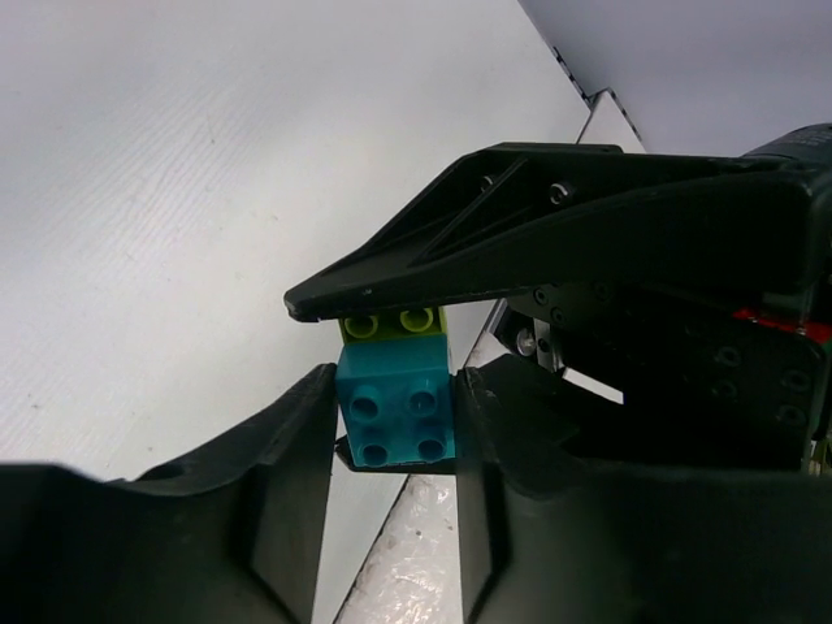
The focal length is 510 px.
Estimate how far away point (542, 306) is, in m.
0.177
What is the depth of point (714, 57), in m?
0.571
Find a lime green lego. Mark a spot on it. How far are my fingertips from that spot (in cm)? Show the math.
Where the fingertips would meet: pixel (391, 378), depth ≈ 14.9 cm
Lime green lego: pixel (425, 321), depth ≈ 14.6 cm
Forward = object depth − fingertip depth = 14.6 − 14.9 = -0.3 cm
Right of the fingertips ≈ 1.0 cm
Down from the fingertips ≈ -1.6 cm
Straight-line distance = √(forward² + right² + down²) = √((-0.3)² + 1.0² + (-1.6)²) = 1.9 cm
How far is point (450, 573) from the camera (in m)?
0.462
